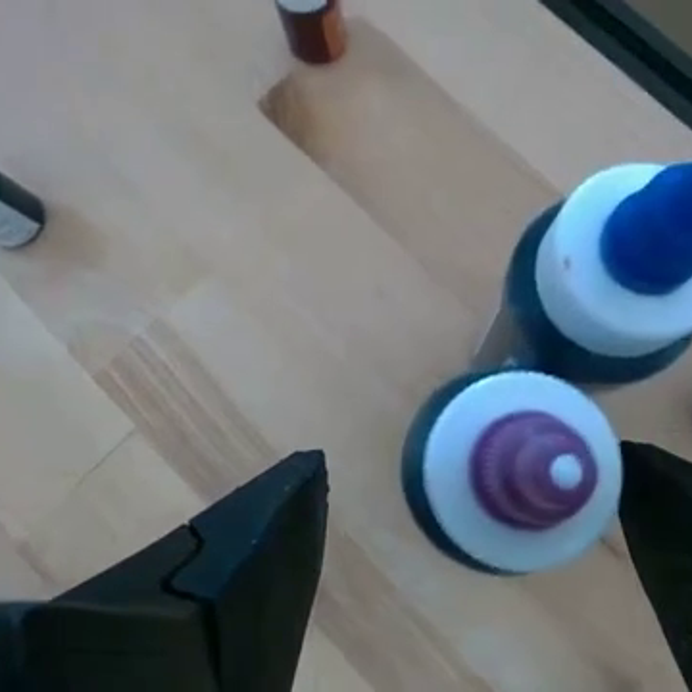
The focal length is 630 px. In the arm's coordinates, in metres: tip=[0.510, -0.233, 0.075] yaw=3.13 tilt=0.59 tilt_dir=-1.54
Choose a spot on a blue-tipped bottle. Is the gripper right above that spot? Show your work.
Blue-tipped bottle: pixel (637, 260)
Going straight down, the gripper lands at: (467, 462)
Gap right in the picture: about 0.019 m
Gap up in the picture: about 0.020 m
Picture right, in the arm's axes = (cos(yaw), sin(yaw)) = (cos(3.13), sin(3.13)) = (-1.000, 0.012)
Picture up, in the arm's axes = (-sin(yaw), cos(yaw)) = (-0.012, -1.000)
Move = gap right * picture right + gap up * picture up = 0.019 * (-1.000, 0.012) + 0.020 * (-0.012, -1.000) = (-0.019, -0.020) m
Goal = tip + move = (0.510, -0.233) + (-0.019, -0.020) = (0.491, -0.253) m
Length of the move = sqrt((-0.019)^2 + (-0.020)^2) = 0.028 m
Lined up (within 0.02 m)? 0.028 >= 0.02, so no
